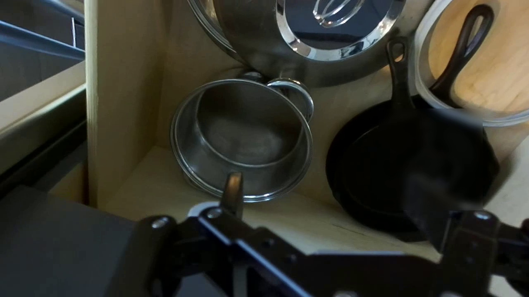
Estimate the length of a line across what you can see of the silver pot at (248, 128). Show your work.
Physical span ~ 21.9 cm
Edge pixels: (170, 126), (311, 153)
Apparent span = sqrt((311 - 170)**2 + (153 - 126)**2) = 144 px
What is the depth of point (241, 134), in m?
0.544
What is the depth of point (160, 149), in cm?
57.9
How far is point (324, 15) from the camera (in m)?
0.338
